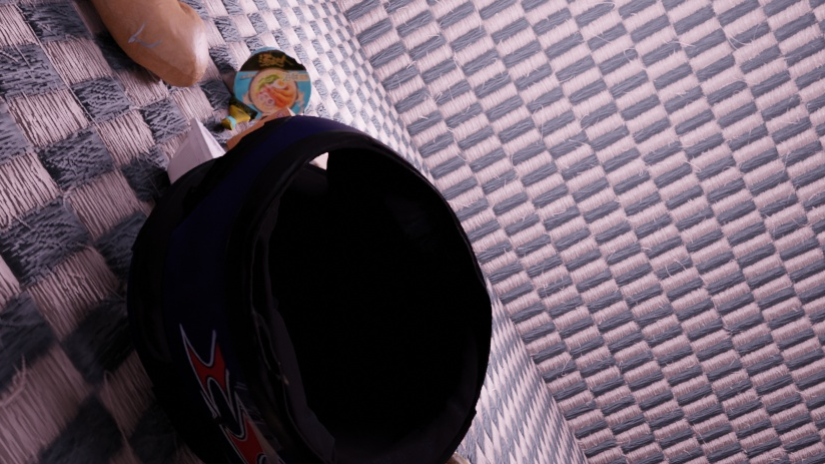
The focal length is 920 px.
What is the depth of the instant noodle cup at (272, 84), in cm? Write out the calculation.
Opposite edges: (233, 84), (311, 84)
True size ≈ 11.6 cm
Size in the image = 311 - 233 = 78 px
Distance = focal length · true size / size in the image = 920 · 11.6 / 78 = 136.8 cm
